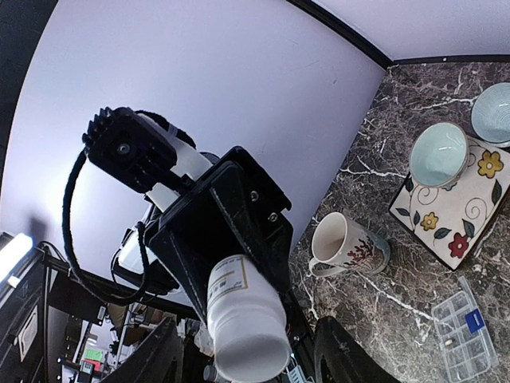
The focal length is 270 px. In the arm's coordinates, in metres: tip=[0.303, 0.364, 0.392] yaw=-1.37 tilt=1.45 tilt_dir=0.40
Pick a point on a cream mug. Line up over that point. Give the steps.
Cream mug: at (344, 245)
Where the gripper would land: (248, 330)
Gap right in the picture ≈ -0.121 m, after correcting for the viewing angle (in raw pixels, the point is right of the landing spot)
Gap up in the picture ≈ 0.233 m
Picture right, in the arm's axes = (cos(yaw), sin(yaw)) = (cos(-1.37), sin(-1.37)) = (0.199, -0.980)
Picture up, in the arm's axes = (-sin(yaw), cos(yaw)) = (0.980, 0.199)
Move = gap right × picture right + gap up × picture up = -0.121 × (0.199, -0.980) + 0.233 × (0.980, 0.199) = (0.204, 0.165) m
Goal = tip + move = (0.303, 0.364) + (0.204, 0.165) = (0.507, 0.529) m
Distance to move = √(0.204² + 0.165²) = 0.262 m
Lined up already (within 0.02 m)? 0.262 ≥ 0.02, so no
